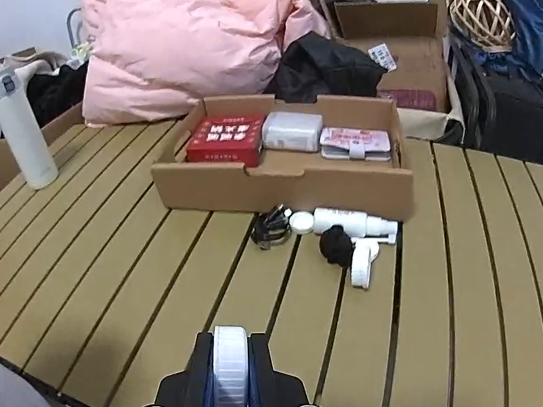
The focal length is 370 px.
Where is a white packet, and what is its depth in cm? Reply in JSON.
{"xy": [293, 130], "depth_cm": 50.2}
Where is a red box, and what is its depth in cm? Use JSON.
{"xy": [225, 137], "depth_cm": 52.0}
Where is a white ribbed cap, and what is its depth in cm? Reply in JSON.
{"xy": [231, 372], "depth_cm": 10.2}
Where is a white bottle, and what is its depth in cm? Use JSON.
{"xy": [349, 220], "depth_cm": 38.0}
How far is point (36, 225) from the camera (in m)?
0.507
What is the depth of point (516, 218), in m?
0.371
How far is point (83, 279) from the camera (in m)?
0.411
